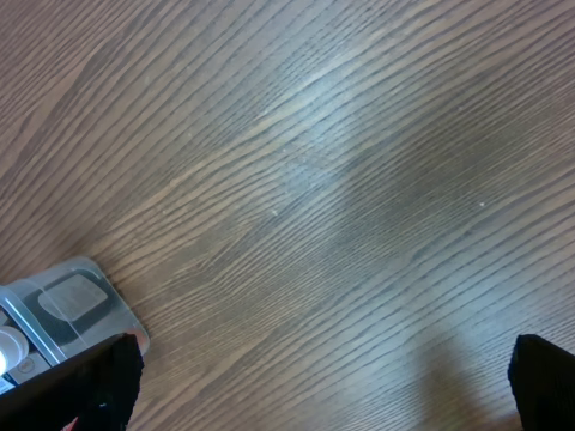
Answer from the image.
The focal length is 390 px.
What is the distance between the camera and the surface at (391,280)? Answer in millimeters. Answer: 330 millimeters
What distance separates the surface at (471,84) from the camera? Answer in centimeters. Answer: 27.8 centimeters
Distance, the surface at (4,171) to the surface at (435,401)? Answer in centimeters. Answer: 45.4 centimeters
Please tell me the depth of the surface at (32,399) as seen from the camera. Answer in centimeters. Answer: 6.7 centimeters
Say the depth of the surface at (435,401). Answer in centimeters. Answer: 35.1 centimeters
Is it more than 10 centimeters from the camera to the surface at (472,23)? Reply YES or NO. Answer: YES
